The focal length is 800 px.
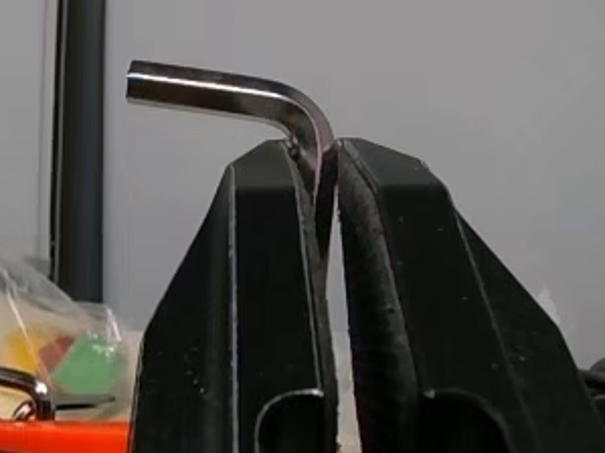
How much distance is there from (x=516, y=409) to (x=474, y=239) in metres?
0.019

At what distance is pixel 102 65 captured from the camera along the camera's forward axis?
34.43 inches

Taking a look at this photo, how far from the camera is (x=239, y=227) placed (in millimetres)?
74

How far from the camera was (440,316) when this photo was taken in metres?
0.067

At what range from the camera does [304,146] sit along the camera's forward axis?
0.099 metres

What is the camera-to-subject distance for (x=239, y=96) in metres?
0.105

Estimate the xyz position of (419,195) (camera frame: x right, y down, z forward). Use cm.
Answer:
(1.1, -0.3, 8.0)

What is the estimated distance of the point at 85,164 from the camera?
915 mm

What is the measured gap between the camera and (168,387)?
0.207 feet

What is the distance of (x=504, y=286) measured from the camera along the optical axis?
0.237 feet

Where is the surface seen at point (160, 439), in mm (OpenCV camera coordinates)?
(-10, 16, 60)

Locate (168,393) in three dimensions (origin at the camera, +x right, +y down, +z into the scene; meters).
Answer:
(-0.010, 0.013, 0.063)

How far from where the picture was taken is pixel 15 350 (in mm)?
580
